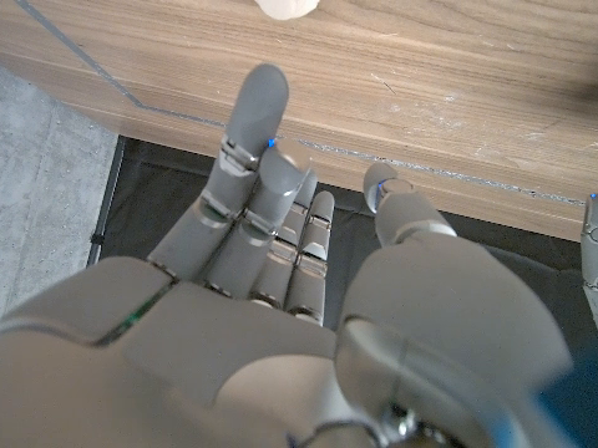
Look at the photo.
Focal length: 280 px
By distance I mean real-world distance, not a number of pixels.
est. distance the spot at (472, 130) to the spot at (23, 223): 79 cm.
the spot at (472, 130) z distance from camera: 32 cm.
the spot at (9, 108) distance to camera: 47 cm.
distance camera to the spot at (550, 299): 70 cm.
